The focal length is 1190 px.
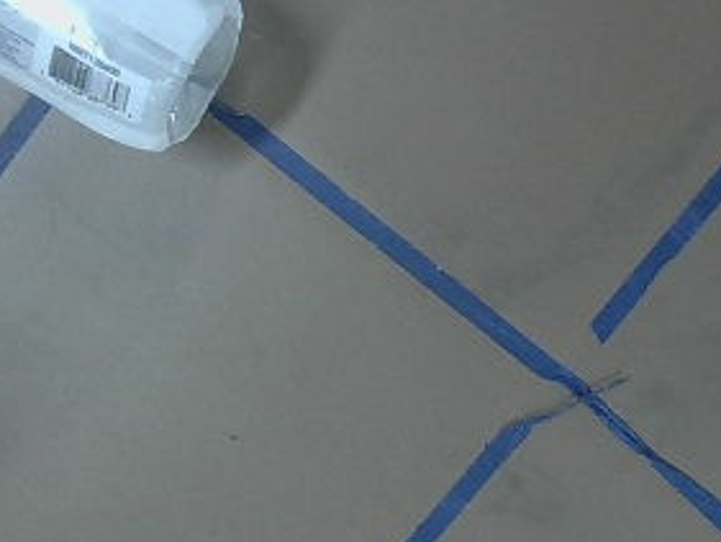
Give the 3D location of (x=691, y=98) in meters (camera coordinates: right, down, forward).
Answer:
(0.136, -0.070, 0.488)

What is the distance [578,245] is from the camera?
0.497m

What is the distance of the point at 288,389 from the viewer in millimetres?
513

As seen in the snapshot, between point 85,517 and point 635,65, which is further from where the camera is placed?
point 85,517

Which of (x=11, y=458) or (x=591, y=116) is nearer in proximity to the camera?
(x=591, y=116)

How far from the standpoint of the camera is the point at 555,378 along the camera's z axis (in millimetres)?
502

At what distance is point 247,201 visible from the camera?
20.03 inches

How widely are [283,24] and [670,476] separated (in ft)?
0.822

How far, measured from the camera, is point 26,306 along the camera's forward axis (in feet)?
1.709

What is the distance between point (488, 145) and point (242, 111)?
104mm

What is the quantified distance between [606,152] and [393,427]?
0.146 meters

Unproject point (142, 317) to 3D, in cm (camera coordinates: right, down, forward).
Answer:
(-9.4, 2.0, 51.7)

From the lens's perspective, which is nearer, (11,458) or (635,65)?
(635,65)

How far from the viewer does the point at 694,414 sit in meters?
0.498

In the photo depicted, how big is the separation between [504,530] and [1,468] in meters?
0.222

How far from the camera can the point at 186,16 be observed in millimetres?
439

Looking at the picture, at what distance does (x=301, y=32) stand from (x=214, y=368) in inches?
5.76

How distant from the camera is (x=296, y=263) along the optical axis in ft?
1.669

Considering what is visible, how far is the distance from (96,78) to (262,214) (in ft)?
0.322

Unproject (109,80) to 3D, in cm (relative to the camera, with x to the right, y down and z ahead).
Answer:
(-9.0, -6.8, 44.0)

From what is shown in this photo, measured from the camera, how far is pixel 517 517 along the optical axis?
0.508 m
